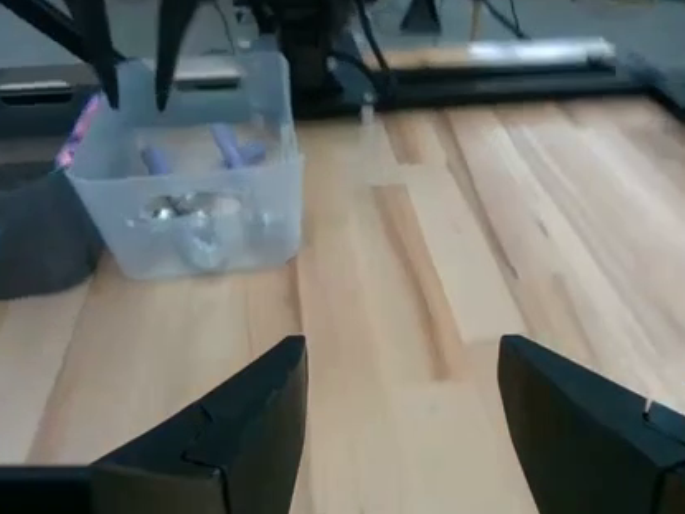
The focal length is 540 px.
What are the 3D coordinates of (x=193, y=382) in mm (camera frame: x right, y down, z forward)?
(-83, 70, 301)

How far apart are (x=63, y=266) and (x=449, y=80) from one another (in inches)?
16.99

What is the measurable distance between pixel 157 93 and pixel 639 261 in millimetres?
341

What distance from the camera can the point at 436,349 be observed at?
31.5 cm

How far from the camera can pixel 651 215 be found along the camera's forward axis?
416 mm

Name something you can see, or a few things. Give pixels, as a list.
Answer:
- clear tray (193, 194)

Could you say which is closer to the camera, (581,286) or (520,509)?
(520,509)

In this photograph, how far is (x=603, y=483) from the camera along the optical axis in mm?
69

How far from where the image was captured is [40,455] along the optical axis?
10.58 inches

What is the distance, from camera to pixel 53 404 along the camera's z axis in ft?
0.957

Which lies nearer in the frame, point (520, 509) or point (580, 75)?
point (520, 509)

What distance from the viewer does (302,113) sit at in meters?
0.539

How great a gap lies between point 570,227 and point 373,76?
266mm

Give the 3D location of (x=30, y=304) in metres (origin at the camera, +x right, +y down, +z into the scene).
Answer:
(-0.202, 0.031, 0.351)

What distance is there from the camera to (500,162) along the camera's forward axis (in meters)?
0.482

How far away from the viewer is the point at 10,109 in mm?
467

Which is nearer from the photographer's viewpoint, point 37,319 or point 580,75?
point 37,319

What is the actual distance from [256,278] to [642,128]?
425 mm
